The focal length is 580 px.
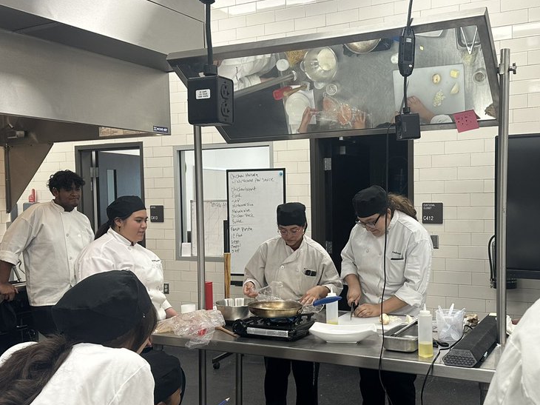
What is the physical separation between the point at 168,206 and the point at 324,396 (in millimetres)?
2590

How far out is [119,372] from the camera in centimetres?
135

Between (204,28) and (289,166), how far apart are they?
2.33m

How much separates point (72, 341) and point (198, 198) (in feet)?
5.25

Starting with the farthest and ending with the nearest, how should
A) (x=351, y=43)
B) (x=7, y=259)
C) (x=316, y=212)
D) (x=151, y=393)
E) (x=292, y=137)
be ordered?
(x=316, y=212) → (x=7, y=259) → (x=292, y=137) → (x=351, y=43) → (x=151, y=393)

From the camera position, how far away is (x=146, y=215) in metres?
3.67

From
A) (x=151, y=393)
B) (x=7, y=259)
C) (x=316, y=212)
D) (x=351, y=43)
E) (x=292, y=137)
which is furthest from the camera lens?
(x=316, y=212)

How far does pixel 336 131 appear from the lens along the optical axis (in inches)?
117

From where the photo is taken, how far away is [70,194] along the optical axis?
180 inches

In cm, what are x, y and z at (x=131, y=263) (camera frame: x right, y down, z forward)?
(-82, 37, 354)

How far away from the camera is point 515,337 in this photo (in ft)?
2.87

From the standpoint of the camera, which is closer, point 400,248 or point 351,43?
point 351,43

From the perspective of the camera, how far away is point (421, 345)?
7.17ft

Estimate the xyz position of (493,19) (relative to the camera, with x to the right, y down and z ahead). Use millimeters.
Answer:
(1729, -1416, 4375)

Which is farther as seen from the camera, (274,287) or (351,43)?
(274,287)

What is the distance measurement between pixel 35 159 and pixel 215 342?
10.2ft

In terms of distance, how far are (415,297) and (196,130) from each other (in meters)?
1.53

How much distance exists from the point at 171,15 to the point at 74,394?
189 cm

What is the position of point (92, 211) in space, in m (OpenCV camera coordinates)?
(-1.97, 0.11, 6.65)

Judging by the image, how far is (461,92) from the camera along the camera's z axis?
2510 mm

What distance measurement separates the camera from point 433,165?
456 cm

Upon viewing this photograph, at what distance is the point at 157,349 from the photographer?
5568 mm
